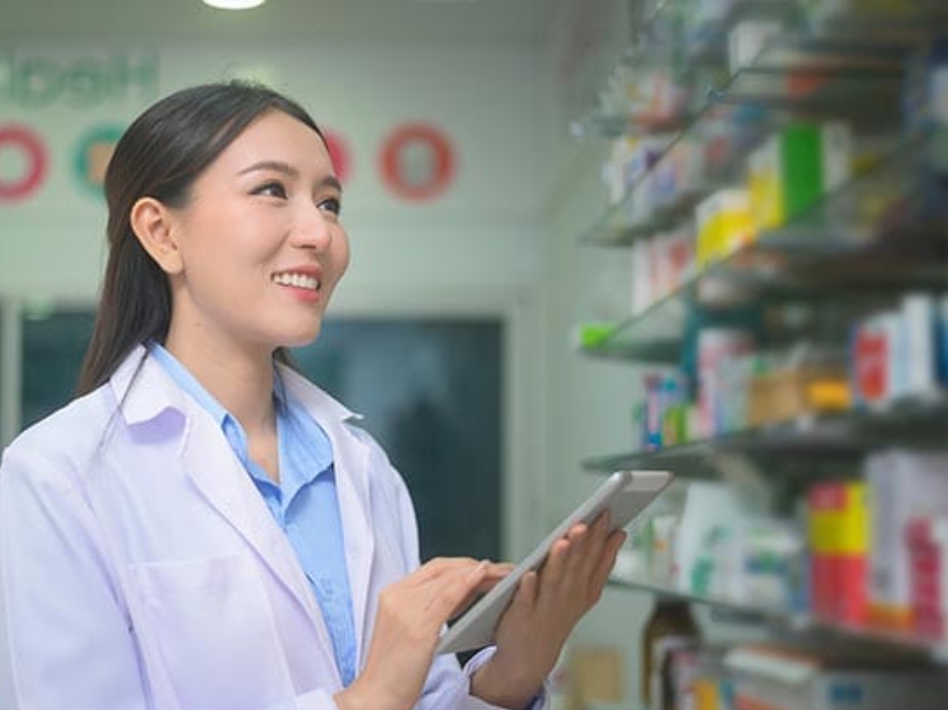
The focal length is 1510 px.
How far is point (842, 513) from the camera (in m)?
1.287
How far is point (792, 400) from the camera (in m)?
1.411
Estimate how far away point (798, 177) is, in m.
1.510
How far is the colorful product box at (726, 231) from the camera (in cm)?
187.9
